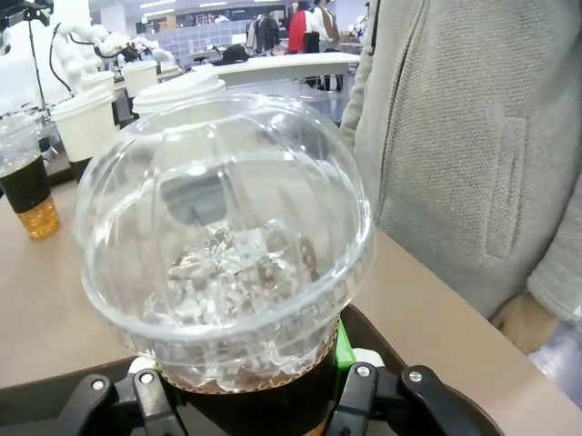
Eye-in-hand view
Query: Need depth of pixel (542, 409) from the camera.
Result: Looks like 6 inches.
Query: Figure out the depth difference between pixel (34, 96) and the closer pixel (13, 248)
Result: By about 57 inches.
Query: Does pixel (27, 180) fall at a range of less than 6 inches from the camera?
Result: No.
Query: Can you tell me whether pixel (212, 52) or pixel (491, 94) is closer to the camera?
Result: Pixel (491, 94) is nearer the lens.
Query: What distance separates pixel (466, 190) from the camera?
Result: Pixel (466, 190) sits about 12 inches away.
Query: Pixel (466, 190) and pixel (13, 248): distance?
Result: Straight line: 23 inches.
